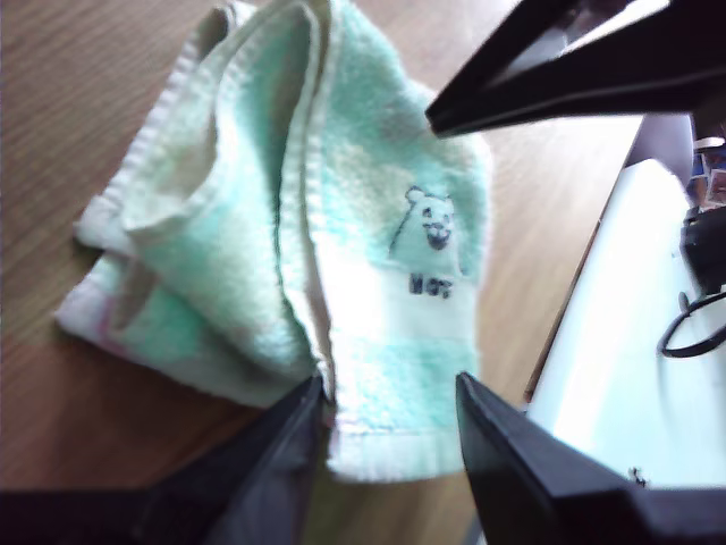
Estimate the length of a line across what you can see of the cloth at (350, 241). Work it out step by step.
True span ≈ 12.1 cm
Edges: (142, 130), (473, 308)
Span in the image = √((473 - 142)² + (308 - 130)²) = 376 px
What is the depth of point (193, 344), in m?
0.13
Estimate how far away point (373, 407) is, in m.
0.14
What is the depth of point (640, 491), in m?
0.06
